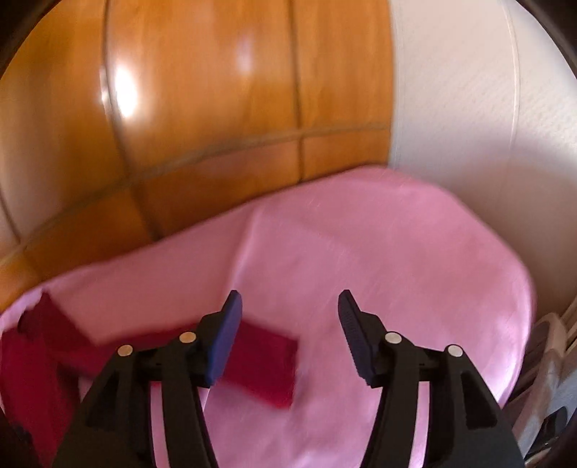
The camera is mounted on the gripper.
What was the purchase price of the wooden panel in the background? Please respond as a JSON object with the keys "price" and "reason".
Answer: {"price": null, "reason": "The purchase price cannot be determined from the photograph."}
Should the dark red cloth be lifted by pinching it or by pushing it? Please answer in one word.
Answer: Pinching
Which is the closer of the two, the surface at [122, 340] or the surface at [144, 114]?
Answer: the surface at [122, 340]
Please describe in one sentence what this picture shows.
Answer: The picture shows a large pink fabric surface resembling a bed, with a crumpled dark red cloth on it, a brown wooden panel and a pale wall behind it, and black gripper fingers in the foreground.
